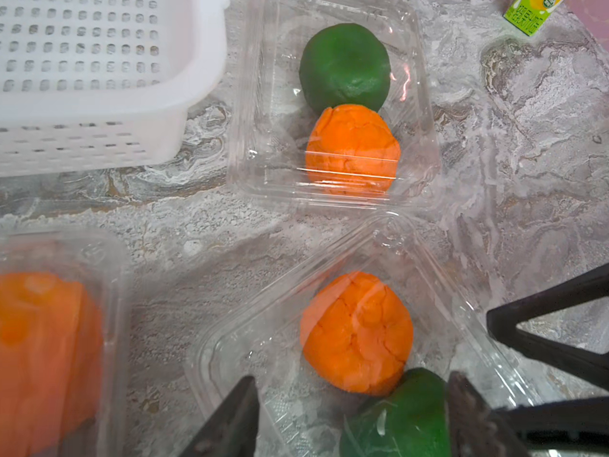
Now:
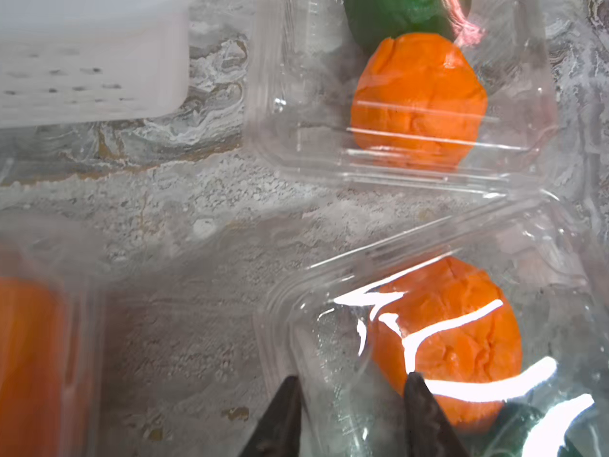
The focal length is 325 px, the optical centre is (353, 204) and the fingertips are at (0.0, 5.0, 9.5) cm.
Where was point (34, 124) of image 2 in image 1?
[59, 171]
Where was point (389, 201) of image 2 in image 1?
[337, 223]
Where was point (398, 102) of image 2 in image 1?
[334, 151]
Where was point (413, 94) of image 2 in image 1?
[344, 146]
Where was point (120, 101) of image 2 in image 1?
[134, 153]
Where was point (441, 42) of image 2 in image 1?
[364, 111]
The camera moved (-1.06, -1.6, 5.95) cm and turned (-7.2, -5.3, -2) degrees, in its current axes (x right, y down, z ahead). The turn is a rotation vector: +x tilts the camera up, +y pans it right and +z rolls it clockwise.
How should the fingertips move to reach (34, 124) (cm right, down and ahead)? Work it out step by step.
Match in image 1: (59, 171)
Lens distortion: small
With the camera's turn undone = (59, 171) rotated by (7.2, 5.3, 2) degrees = (106, 124)
Shift in x = 106 - 34 = 72 px
Pixels from centre = 106 - 353 = -247 px
Depth = (focal length * move right - pixels from centre * move ahead) / shift = (325 * (-1.06) - (-247) * 5.95) / 72 = (-344.5 - (-1469.65)) / 72 = 1125.15 / 72 = 15.6 cm
Right of the camera: about -15.4 cm
Down from the camera: about -3.6 cm
From the fingertips = (right, down, depth) - fingertips = (-15.4, -3.6, 15.6) - (0.0, 5.0, 9.5) = (-15.4, -8.6, 6.1) cm
Between the fingers? no
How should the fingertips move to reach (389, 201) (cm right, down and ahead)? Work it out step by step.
Match in image 1: (337, 223)
Lens distortion: small
With the camera's turn undone = (337, 223) rotated by (7.2, 5.3, 2) degrees = (367, 182)
Shift in x = 367 - 389 = -22 px
Pixels from centre = 367 - 353 = 14 px
Depth = (focal length * move right - pixels from centre * move ahead) / shift = (325 * (-1.06) - 14 * 5.95) / (-22) = (-344.5 - 83.3) / (-22) = -427.8 / (-22) = 19.4 cm
Right of the camera = (x - centre x) * depth / focal length = (389 - 353) * 19.4 / 325 = 2.1 cm
Down from the camera = (y - centre y) * depth / focal length = (201 - 204) * 19.4 / 325 = -0.2 cm
From the fingertips = (right, down, depth) - fingertips = (2.1, -0.2, 19.4) - (0.0, 5.0, 9.5) = (2.1, -5.2, 9.9) cm
Between the fingers? no
